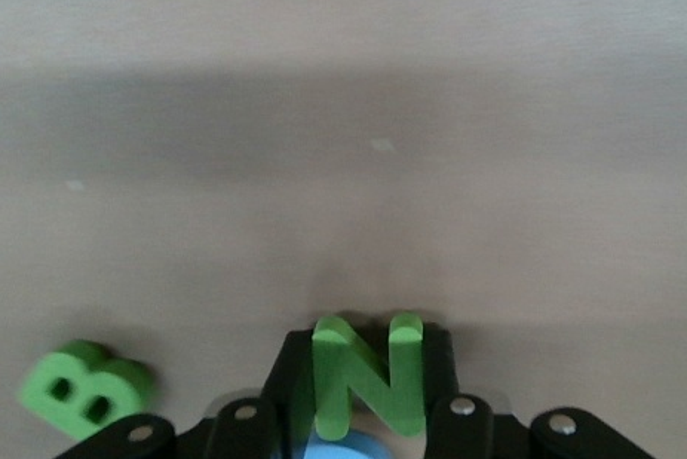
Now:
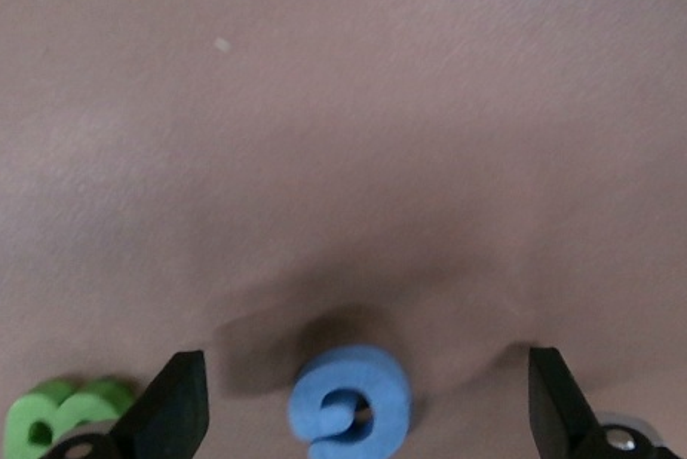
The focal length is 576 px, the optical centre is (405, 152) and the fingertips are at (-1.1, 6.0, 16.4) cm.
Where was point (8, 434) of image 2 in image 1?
[31, 384]
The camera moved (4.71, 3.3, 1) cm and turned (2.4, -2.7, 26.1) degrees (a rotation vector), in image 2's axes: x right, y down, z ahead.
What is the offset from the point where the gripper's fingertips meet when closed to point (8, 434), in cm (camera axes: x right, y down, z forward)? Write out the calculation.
Same point in image 1: (31, 384)
Lens distortion: small
With the camera's turn undone = (31, 384) rotated by (-2.4, 2.7, -26.1) degrees = (203, 542)
Disparity in x = 203 − 8 = 195 px
Pixels from centre = 203 − 405 = -202 px
Depth = (focal length × move right − pixels from centre × move ahead) / disparity = (576 × 4.71 − (-202) × 1) / 195 = (2712.96 − (-202)) / 195 = 2914.96 / 195 = 14.9 cm
Right of the camera ≈ -10.4 cm
Down from the camera ≈ 7.4 cm
From the fingertips = (right, down, depth) − fingertips = (-10.4, 7.4, 14.9) − (-1.1, 6.0, 16.4) = (-9.3, 1.4, -1.5) cm
Between the fingers? no
